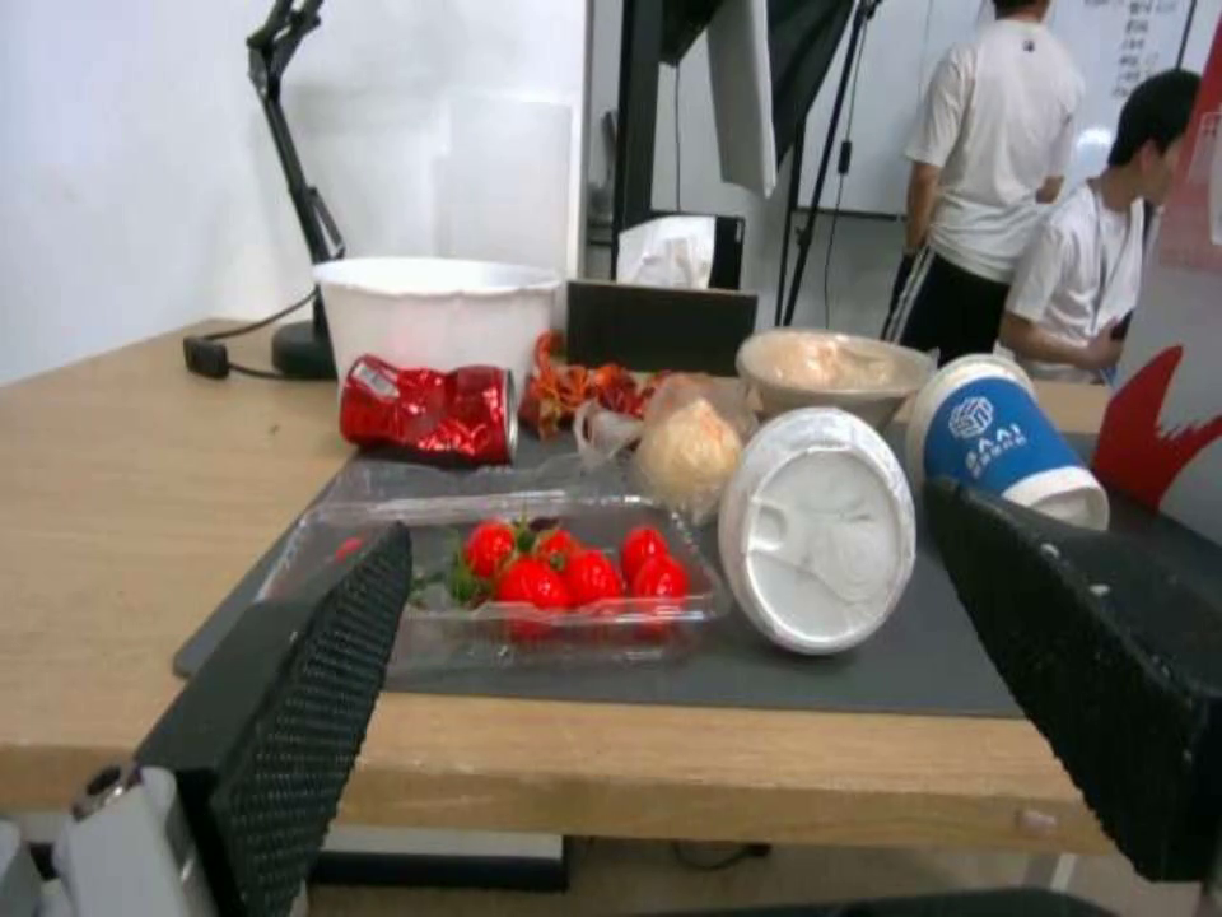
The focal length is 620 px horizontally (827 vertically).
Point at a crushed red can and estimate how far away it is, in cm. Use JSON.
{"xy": [443, 418], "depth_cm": 43.8}
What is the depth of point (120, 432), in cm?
45.6
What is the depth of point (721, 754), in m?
0.235
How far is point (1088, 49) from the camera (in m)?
2.353
